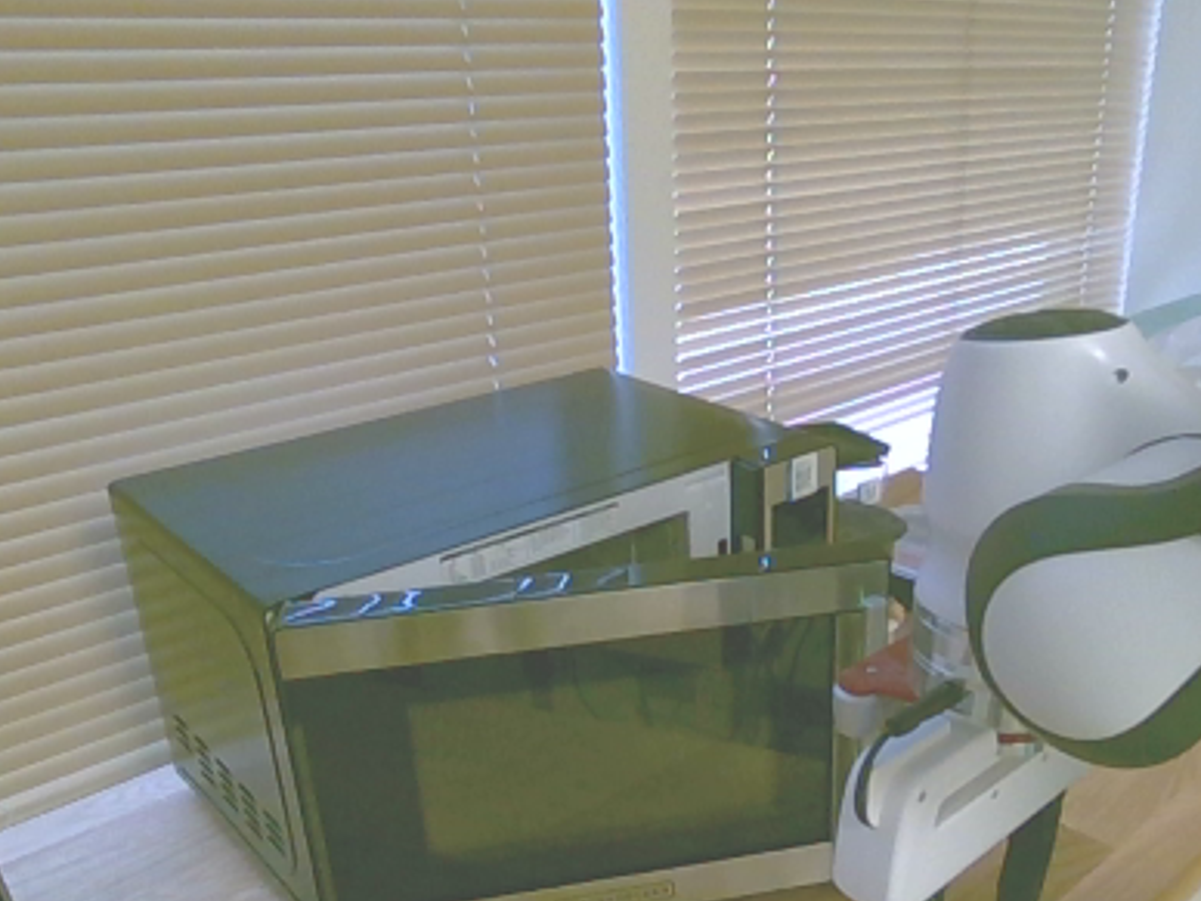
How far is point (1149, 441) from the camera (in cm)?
48.5
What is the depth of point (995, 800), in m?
0.578
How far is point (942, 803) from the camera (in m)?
0.547
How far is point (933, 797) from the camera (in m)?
0.533
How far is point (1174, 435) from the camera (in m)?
0.478
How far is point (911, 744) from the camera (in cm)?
53.5
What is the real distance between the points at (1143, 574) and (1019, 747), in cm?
19.4
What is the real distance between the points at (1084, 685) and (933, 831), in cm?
16.3
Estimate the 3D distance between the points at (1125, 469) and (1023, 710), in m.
0.095
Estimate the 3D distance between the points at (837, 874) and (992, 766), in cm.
8.8
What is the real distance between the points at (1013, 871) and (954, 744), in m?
0.162
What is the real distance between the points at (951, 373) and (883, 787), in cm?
17.7
